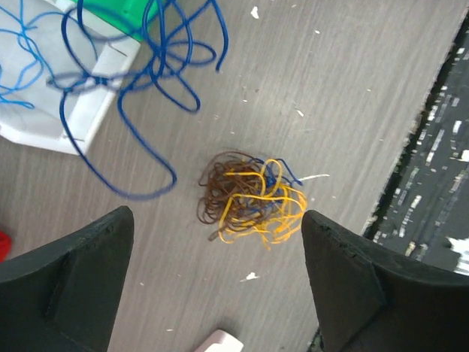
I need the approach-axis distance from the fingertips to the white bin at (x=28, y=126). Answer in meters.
Around 0.127 meters forward.
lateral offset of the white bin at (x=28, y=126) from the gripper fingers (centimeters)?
Best guess: 16.4 centimeters to the left.
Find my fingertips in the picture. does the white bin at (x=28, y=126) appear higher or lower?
The white bin at (x=28, y=126) is higher in the picture.
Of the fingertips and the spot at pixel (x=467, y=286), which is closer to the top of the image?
The fingertips are closer to the top edge than the spot at pixel (x=467, y=286).
